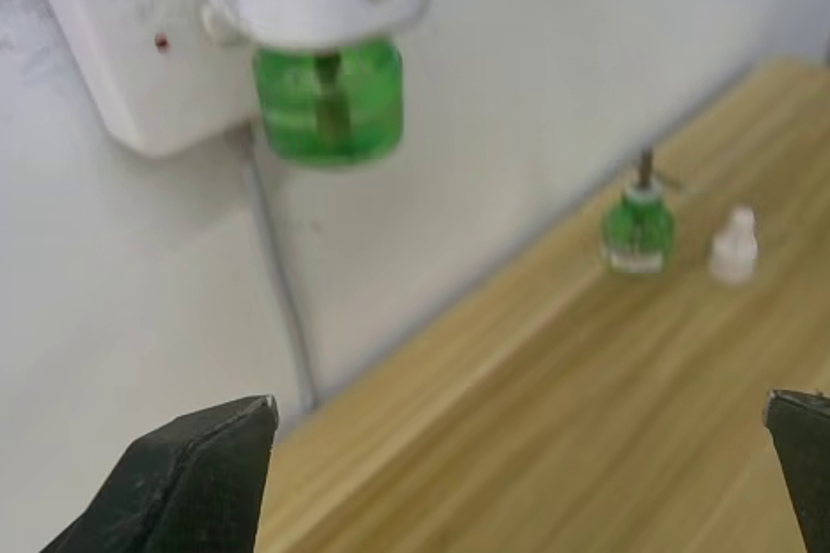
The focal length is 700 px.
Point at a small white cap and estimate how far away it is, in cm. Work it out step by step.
Pixel: (733, 247)
Opposite edges: (712, 245), (758, 245)
Span in the image = 758 - 712 = 46 px
Actual span: about 2.7 cm
Depth = focal length * actual span / span in the image = 700 * 2.7 / 46 = 41.1 cm
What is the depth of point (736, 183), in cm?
51.5
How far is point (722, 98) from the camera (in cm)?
59.4
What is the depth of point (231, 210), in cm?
27.4
